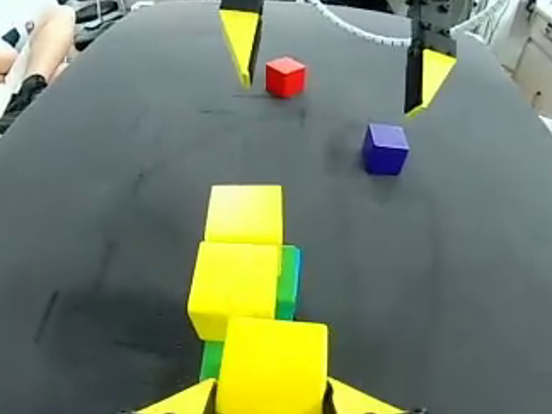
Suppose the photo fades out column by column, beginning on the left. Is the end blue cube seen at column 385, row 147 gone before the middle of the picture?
no
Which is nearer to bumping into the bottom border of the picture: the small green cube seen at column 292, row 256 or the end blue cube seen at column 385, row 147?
the small green cube
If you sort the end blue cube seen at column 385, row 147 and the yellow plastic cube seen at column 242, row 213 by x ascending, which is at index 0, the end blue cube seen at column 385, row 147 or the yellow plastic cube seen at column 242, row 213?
the yellow plastic cube
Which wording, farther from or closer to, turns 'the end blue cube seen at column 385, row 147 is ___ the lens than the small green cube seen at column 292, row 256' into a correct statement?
farther from
